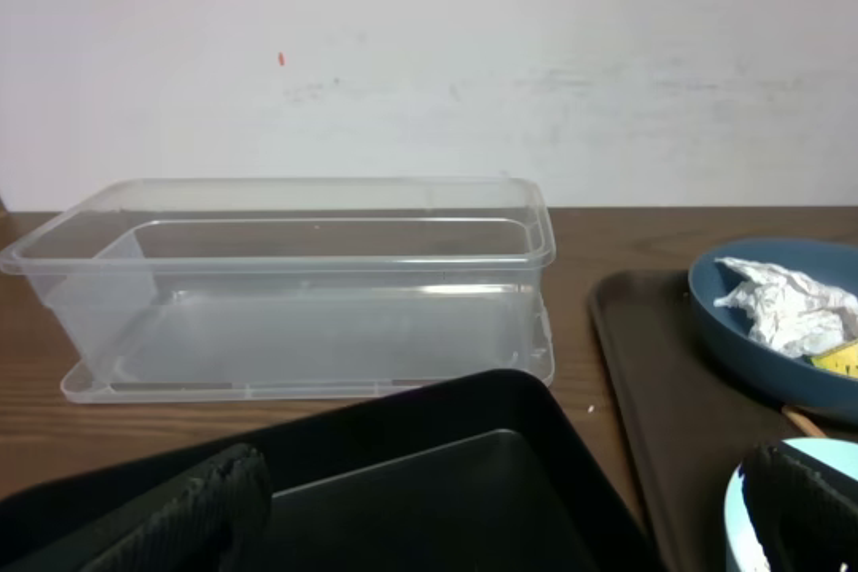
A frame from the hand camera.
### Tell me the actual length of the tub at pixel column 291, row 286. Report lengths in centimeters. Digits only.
29.1

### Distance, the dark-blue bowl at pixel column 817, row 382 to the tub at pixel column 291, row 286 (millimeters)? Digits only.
304

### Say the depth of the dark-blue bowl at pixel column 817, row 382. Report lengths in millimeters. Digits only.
287

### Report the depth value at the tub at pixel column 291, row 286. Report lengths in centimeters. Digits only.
30.0

